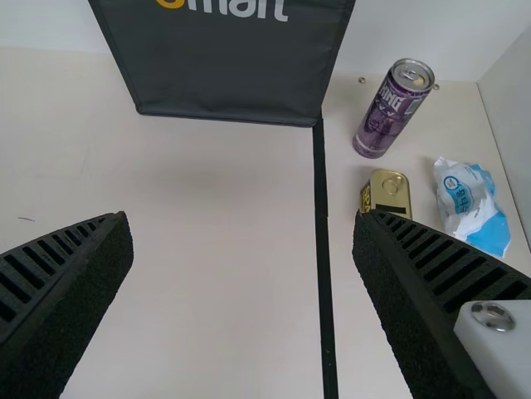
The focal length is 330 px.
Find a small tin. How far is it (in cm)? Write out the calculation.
Pixel: (386, 191)
Edge pixels: (362, 189), (409, 196)
Size in pixels = sqrt((409 - 362)**2 + (196 - 189)**2) = 48 px
Physical size ~ 6.3 cm
Depth = focal length * physical size / size in pixels = 330 * 6.3 / 48 = 43.3 cm
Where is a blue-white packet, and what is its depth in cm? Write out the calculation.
Pixel: (473, 218)
Edge pixels: (440, 214), (495, 202)
Size in pixels = sqrt((495 - 440)**2 + (214 - 202)**2) = 56 px
Physical size ~ 7.6 cm
Depth = focal length * physical size / size in pixels = 330 * 7.6 / 56 = 44.8 cm
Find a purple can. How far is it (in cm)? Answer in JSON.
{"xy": [410, 79], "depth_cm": 39.6}
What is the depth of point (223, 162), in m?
0.499
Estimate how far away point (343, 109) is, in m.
0.564
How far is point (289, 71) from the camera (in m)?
0.446
